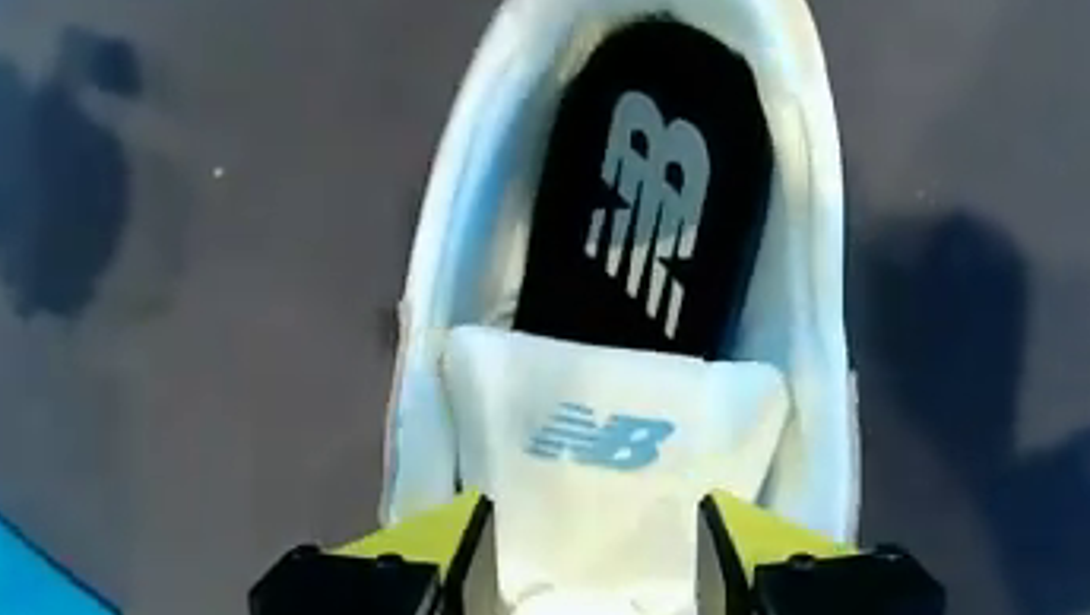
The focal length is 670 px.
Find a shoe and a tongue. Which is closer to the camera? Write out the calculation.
Shoe: pixel (622, 302), depth: about 17.3 cm
Tongue: pixel (594, 448), depth: about 11.6 cm
Compare the depths: 11.6 < 17.3
Closer: tongue
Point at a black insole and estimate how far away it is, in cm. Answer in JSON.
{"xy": [657, 169], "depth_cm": 16.8}
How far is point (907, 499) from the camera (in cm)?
21.3
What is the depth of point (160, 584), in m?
0.238
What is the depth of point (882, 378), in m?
0.212
